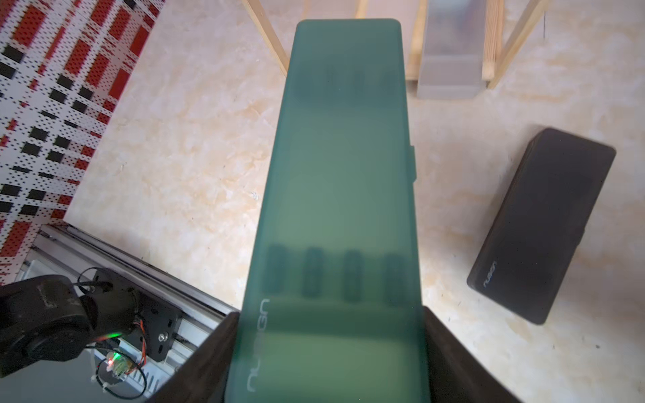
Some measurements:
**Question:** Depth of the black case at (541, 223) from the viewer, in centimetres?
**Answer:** ~24.3 cm.

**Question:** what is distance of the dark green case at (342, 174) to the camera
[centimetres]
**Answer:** ~11.0 cm.

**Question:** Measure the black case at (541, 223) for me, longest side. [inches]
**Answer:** ~7.9 in.

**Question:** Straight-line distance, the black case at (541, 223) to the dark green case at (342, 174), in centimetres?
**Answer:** ~26.4 cm.

